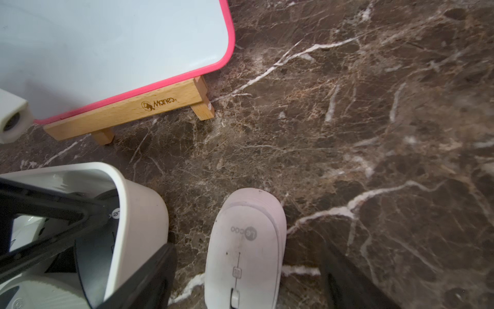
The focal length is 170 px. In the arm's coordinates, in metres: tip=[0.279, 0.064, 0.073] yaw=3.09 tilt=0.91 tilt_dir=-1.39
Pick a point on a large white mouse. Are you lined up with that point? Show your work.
Large white mouse: at (246, 250)
Spot straight below the gripper: (258, 250)
Offset right in the image ≈ -0.010 m
Offset up in the image ≈ -0.001 m
Image right, in the arm's axes = (cos(yaw), sin(yaw)) = (cos(3.09), sin(3.09)) = (-0.999, 0.052)
Image up, in the arm's axes = (-sin(yaw), cos(yaw)) = (-0.052, -0.999)
Move = offset right × image right + offset up × image up = -0.010 × (-0.999, 0.052) + (-0.001) × (-0.052, -0.999) = (0.010, 0.000) m
New position = tip + move = (0.279, 0.064) + (0.010, 0.000) = (0.289, 0.064) m
Distance to move = √(0.010² + 0.000²) = 0.010 m
Lined up (within 0.02 m)? 0.010 < 0.02, so yes
